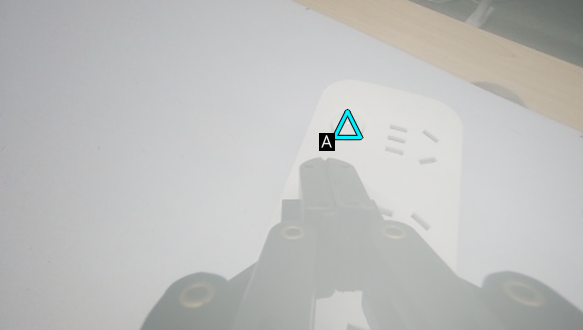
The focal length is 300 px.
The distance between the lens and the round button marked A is 0.13 metres.
